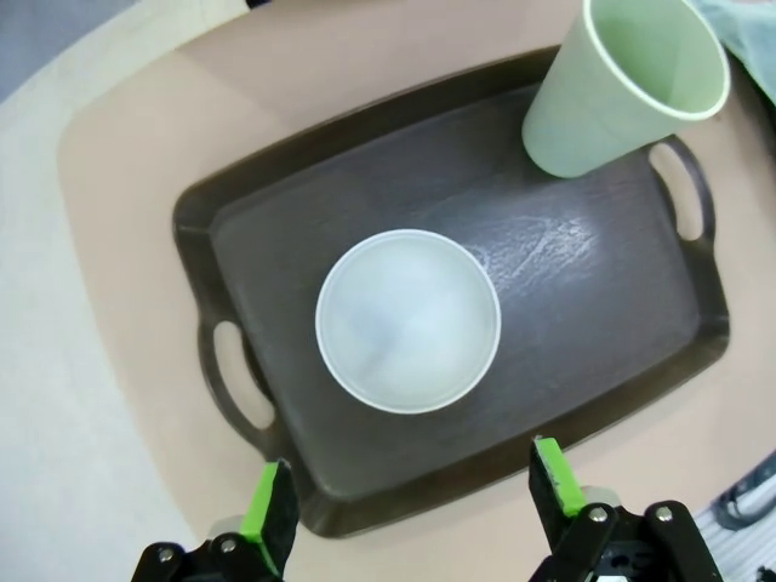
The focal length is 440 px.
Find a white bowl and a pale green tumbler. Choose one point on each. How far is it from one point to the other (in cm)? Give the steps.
White bowl: at (408, 312), depth ≈ 30.3 cm
Pale green tumbler: at (639, 72), depth ≈ 22.3 cm
Difference in the image plane ≈ 21.5 cm
Depth difference = 30.3 - 22.3 = 8.0 cm
Distance = √(difference in the image plane² + depth difference²) = √(21.5² + 8.0²) = 22.9 cm
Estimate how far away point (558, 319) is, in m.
0.333
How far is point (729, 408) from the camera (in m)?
0.361
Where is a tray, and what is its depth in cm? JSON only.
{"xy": [615, 309], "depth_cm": 33.8}
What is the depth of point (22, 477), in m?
0.433
